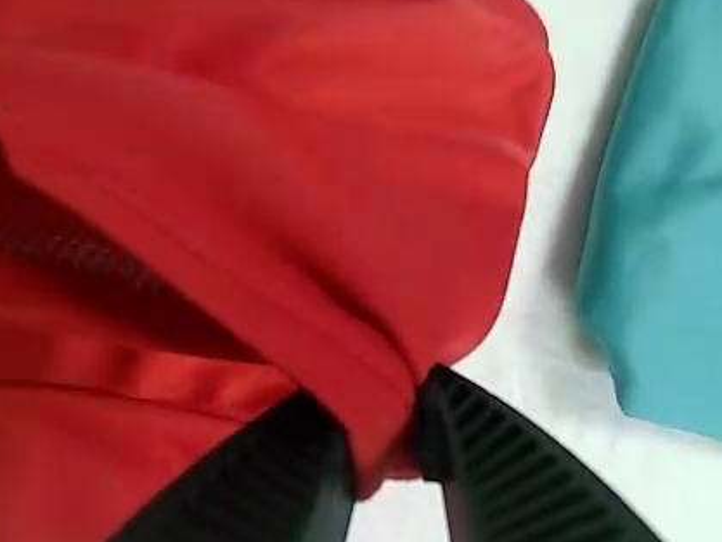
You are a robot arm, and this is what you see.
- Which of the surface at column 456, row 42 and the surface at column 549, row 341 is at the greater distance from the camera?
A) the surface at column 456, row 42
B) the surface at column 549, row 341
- B
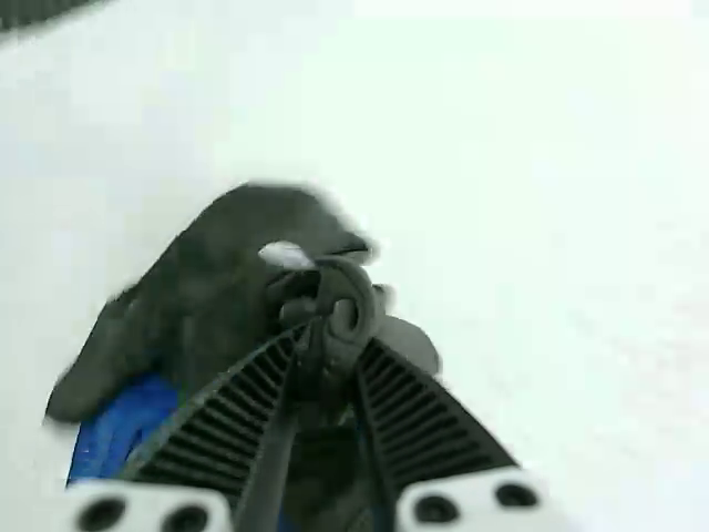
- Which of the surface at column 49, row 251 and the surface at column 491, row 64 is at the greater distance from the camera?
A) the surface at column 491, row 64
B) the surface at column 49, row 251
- B
